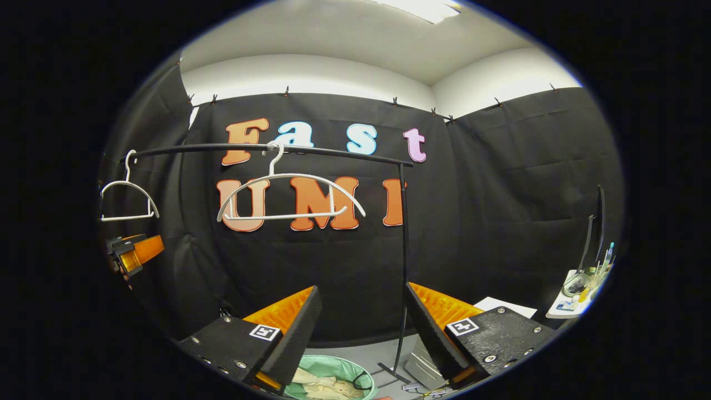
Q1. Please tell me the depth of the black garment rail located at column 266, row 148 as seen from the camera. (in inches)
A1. 14.9

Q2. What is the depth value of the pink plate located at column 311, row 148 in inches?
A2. Pink plate not found.

